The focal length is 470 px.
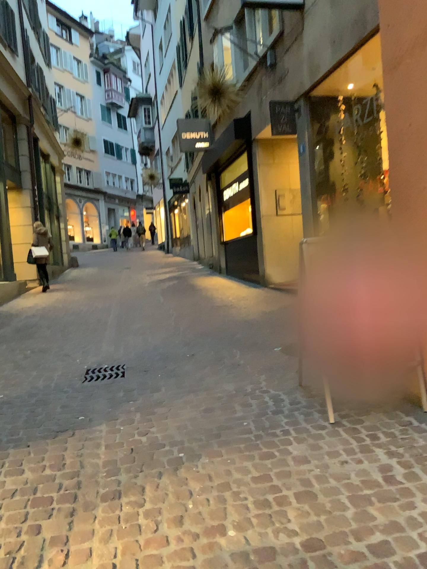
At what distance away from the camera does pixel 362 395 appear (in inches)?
127

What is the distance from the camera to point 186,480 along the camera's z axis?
2.35m

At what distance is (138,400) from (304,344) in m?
1.85

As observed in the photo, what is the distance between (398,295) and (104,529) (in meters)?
2.19

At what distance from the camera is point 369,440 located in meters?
2.61

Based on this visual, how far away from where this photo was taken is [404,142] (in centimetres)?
298

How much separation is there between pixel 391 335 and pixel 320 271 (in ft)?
2.03

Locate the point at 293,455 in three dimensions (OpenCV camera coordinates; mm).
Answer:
(430, 942, 2506)

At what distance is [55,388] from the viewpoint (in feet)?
12.5

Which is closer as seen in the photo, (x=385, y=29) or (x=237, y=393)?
(x=385, y=29)

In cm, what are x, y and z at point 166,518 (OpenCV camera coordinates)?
(-20, 105, 206)

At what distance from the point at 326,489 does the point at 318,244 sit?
149 centimetres

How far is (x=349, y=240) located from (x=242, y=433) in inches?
54.6

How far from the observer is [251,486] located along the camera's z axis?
2248 mm

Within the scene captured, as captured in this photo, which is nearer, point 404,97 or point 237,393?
point 404,97

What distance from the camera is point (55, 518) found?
211cm

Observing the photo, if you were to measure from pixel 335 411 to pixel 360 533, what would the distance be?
1.19 metres

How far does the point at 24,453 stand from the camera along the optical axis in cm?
273

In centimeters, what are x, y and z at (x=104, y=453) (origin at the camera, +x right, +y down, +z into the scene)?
(-62, 100, 269)

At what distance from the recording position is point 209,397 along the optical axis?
3.44 meters
